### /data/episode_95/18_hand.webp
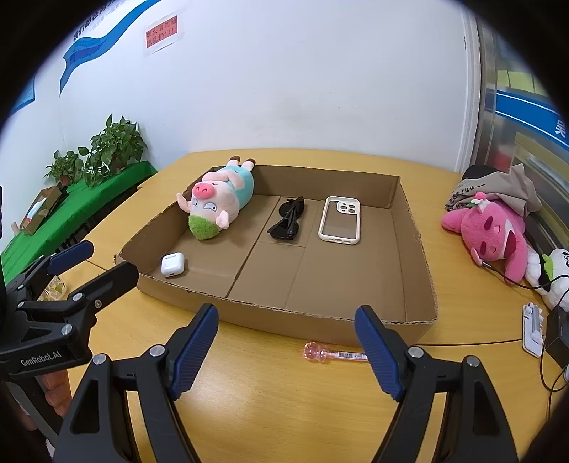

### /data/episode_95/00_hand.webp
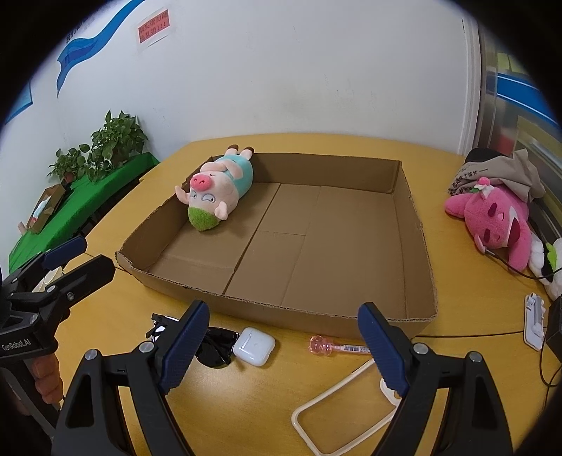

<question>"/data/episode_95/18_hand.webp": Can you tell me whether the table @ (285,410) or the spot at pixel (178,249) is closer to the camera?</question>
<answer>the table @ (285,410)</answer>
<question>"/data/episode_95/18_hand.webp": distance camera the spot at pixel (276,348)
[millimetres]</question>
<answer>249 mm</answer>
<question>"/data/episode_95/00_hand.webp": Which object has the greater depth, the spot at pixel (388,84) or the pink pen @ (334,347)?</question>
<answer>the spot at pixel (388,84)</answer>
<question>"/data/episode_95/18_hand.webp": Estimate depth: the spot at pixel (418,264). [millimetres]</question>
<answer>253 mm</answer>
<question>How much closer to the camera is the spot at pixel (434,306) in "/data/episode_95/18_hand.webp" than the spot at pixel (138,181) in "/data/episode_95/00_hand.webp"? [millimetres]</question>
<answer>897 mm</answer>
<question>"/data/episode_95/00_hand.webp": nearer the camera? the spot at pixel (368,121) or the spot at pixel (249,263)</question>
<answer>the spot at pixel (249,263)</answer>
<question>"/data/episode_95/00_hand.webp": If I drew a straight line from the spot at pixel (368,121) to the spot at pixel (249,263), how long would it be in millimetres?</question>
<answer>758 mm</answer>
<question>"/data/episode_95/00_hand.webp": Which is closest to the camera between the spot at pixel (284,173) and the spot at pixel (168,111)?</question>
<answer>the spot at pixel (284,173)</answer>
